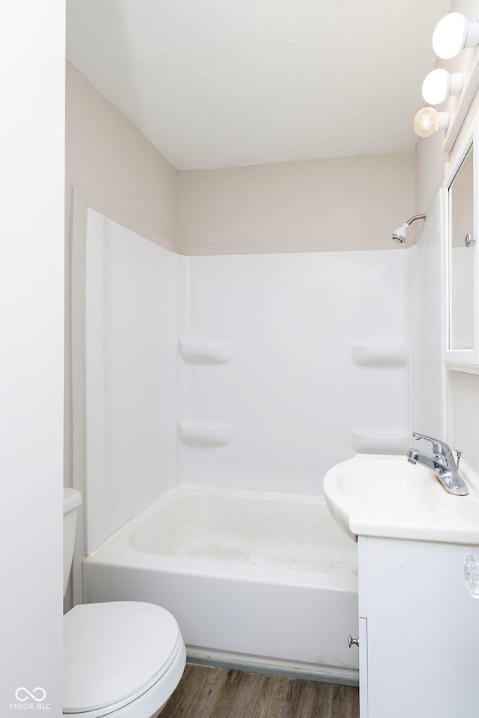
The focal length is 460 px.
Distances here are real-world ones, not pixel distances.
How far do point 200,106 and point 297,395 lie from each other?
1.64 metres

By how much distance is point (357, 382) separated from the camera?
2.70 meters

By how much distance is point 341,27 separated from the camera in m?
1.64

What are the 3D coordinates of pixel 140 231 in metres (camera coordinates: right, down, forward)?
(-0.53, -0.68, 2.45)

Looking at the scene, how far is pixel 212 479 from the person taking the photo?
2.89 m

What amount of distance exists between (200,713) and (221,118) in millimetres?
2566

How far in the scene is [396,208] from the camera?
2641 mm

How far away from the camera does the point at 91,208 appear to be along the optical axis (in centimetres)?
200

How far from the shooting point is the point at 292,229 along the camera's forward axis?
279cm

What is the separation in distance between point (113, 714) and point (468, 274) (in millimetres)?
1520

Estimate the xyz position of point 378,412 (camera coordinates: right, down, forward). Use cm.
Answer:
(82, 31, 267)

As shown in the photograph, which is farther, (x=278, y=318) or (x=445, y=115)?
(x=278, y=318)

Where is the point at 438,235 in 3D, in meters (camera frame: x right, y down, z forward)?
(0.78, -0.48, 1.78)

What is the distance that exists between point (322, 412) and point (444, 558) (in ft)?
5.42

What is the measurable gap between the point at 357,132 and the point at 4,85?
213 cm

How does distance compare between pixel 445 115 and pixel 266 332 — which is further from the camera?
pixel 266 332

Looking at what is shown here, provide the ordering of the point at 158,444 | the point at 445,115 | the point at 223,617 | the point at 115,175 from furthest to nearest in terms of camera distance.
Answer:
the point at 158,444 → the point at 115,175 → the point at 223,617 → the point at 445,115

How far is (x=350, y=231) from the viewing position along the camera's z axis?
2.71 m

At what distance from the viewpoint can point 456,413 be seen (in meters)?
1.64

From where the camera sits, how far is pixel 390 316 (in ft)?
8.70

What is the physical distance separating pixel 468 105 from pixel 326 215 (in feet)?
4.82

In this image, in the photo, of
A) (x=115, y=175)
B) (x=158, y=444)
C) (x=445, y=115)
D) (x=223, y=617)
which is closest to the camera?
(x=445, y=115)

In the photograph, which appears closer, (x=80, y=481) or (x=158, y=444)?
(x=80, y=481)
